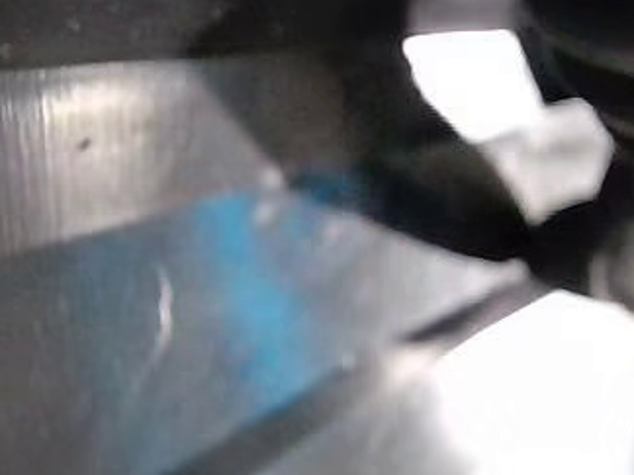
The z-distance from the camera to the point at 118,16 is 3.0 inches.
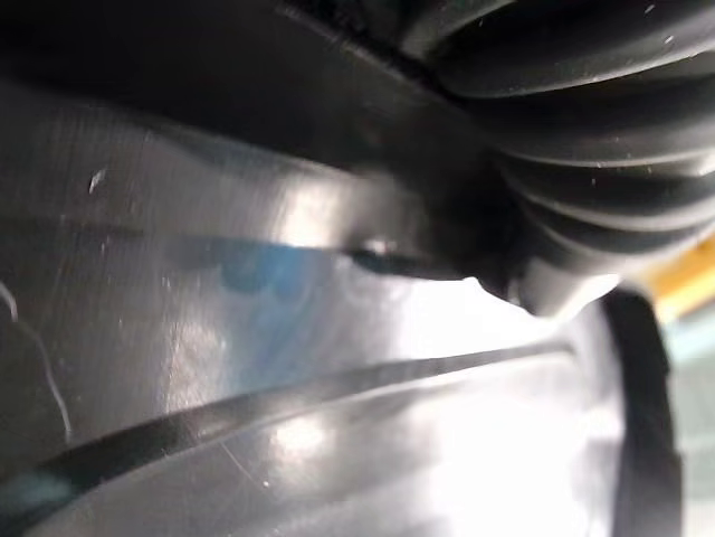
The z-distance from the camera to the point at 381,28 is 2.5 inches.
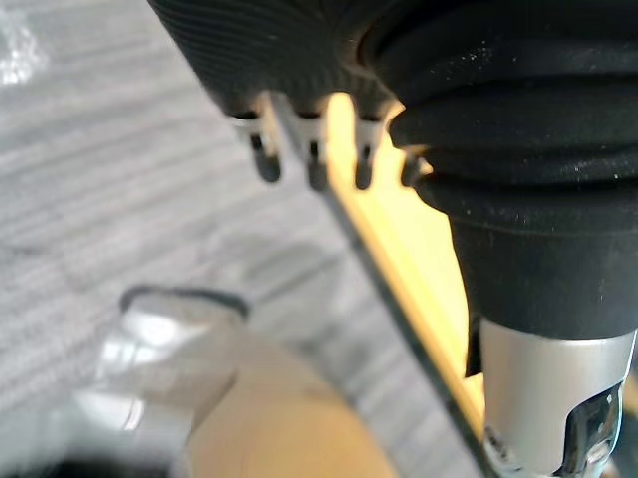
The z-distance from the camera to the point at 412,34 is 2.4 inches.
